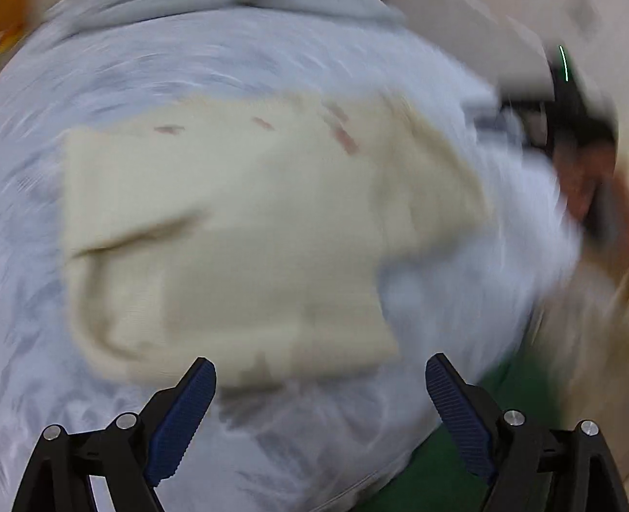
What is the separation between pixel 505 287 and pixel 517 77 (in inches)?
69.16

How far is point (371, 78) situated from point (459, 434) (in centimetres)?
65.8

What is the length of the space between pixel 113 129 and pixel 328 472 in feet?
1.464

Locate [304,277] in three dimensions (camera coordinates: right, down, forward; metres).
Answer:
(-0.009, 0.018, 0.250)

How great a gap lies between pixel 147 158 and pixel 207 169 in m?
0.074

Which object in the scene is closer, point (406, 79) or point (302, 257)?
point (302, 257)

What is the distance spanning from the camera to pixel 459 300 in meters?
0.296

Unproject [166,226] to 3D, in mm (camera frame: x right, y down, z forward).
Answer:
(-132, -28, 242)

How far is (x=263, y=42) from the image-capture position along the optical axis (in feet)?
1.829

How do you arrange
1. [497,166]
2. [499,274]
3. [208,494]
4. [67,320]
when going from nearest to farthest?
[208,494], [67,320], [499,274], [497,166]

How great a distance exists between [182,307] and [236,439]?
0.361 feet

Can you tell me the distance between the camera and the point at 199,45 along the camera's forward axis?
49.1cm

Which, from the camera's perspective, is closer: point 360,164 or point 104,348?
point 104,348

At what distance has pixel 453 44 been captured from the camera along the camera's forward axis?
150.3cm

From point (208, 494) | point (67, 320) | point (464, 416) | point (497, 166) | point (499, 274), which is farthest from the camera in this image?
point (497, 166)

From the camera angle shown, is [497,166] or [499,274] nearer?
[499,274]

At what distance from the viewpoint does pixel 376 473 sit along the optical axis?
19.7cm

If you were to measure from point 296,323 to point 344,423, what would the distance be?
89mm

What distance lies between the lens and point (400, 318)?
265 mm

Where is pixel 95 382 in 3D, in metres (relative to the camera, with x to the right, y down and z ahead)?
(-0.168, 0.092, 0.166)

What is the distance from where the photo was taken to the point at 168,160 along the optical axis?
0.286 metres

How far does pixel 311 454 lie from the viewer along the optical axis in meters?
0.186

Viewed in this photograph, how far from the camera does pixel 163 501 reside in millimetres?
137
